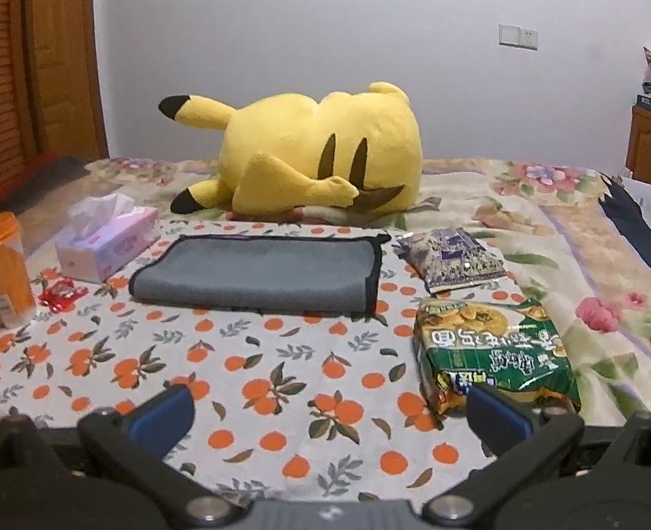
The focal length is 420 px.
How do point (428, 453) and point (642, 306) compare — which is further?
point (642, 306)

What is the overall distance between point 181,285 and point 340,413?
250 millimetres

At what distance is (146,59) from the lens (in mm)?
1694

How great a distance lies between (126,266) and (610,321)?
0.678 metres

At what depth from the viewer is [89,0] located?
149.6 centimetres

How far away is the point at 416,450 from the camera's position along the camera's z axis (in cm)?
28.2

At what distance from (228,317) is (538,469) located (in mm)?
410

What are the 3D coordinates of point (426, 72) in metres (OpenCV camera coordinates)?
(0.413, -0.802, 1.552)

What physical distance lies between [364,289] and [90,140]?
191.5 centimetres

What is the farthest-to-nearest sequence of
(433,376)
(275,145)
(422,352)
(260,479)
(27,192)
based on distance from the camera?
(27,192) → (275,145) → (422,352) → (433,376) → (260,479)

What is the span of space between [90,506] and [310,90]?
5.923 ft

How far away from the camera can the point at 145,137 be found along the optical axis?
6.203 ft

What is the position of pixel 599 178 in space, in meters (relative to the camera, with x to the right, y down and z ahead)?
(0.696, -0.231, 0.873)

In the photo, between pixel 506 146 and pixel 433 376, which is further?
pixel 506 146

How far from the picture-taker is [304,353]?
39.1cm

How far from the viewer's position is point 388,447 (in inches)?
11.25

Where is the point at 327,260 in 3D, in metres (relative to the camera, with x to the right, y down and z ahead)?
(0.003, -0.006, 0.535)

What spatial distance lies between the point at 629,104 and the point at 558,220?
127.7 cm

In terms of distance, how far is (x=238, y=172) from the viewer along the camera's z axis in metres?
0.723

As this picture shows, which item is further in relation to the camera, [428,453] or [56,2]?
[56,2]

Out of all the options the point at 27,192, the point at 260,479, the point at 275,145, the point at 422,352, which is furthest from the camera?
the point at 27,192

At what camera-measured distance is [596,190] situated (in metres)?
0.840

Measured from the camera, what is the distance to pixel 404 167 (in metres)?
0.693
